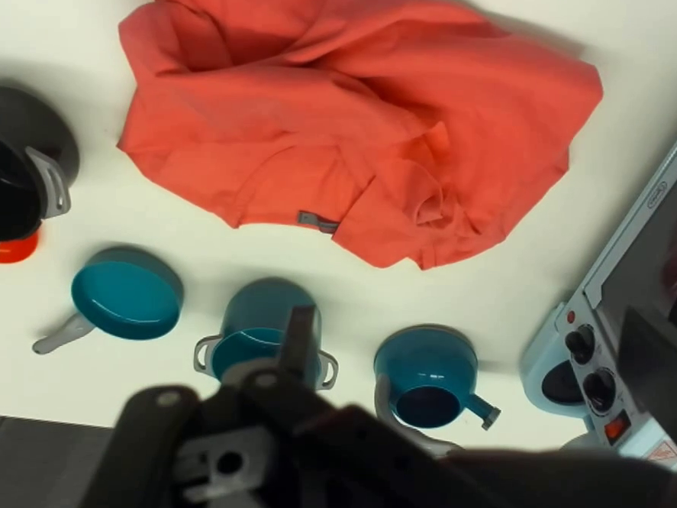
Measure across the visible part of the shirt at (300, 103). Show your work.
Real size ≈ 37.9 cm
Edges: (126, 55), (562, 176)
Size in the image = √((562 - 126)² + (176 - 55)²) = 452 px
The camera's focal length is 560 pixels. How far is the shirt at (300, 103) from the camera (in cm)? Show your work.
Distance = focal length × real size / size in the image = 560 × 37.9 / 452 = 47.0 cm
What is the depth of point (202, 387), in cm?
73.2
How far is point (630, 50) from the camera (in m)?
0.462
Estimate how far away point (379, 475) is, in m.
0.083
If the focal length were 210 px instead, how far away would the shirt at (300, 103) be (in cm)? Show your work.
Distance = focal length × real size / size in the image = 210 × 37.9 / 452 = 17.6 cm
